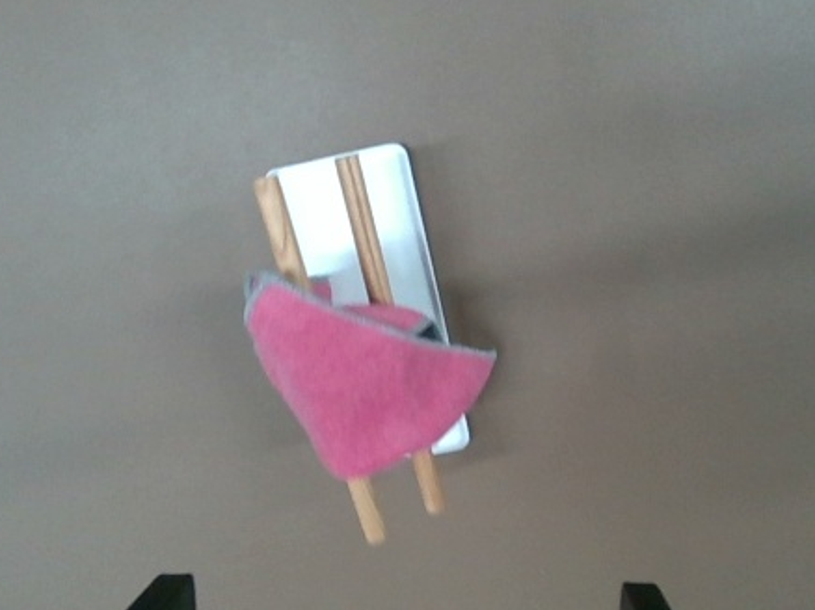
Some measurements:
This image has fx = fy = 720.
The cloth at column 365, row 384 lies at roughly forty-two centimetres from the camera.
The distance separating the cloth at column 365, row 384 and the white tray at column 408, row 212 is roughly sixteen centimetres.
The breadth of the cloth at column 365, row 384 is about nine centimetres.
